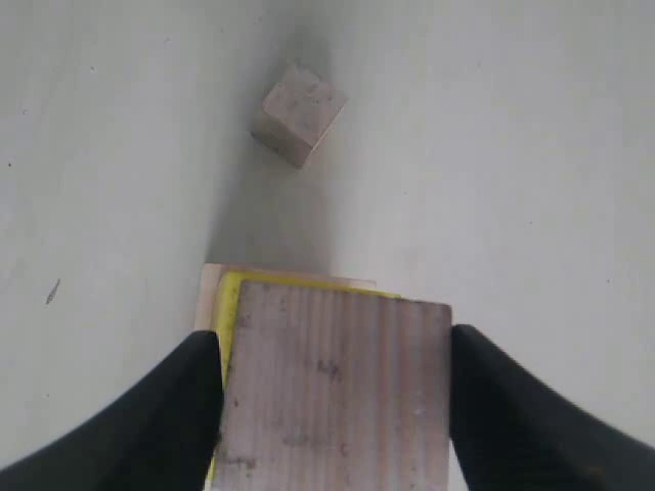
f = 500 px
Operator: Does `assert z(the pale wood block at (338, 394)) >= z(the small wood cube at (294, 118))` pass, with z the distance along the camera's optical axis?
Robot: no
Operator: Using a camera frame where z increases straight out from the lens, is the z value of the pale wood block at (338, 394) smaller than that of the small wood cube at (294, 118)?
Robot: yes
